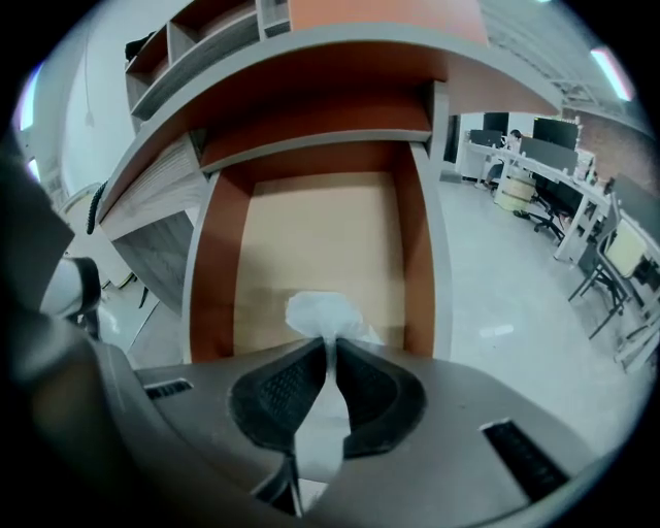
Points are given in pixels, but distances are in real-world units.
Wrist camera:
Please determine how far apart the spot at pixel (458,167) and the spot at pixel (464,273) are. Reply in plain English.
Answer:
Between the spot at pixel (458,167) and the spot at pixel (464,273), the distance is 115.9 inches.
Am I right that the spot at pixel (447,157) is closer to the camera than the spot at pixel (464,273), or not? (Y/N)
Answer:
N.
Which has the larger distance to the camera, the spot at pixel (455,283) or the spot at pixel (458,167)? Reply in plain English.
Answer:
Between the spot at pixel (458,167) and the spot at pixel (455,283), the one that lies farther from the camera is the spot at pixel (458,167).
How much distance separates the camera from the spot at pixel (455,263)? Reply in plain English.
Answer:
In camera coordinates, the spot at pixel (455,263) has a depth of 35.2 inches.
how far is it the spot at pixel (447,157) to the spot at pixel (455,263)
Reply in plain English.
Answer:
As the crow flies, the spot at pixel (447,157) to the spot at pixel (455,263) is 114.3 inches.
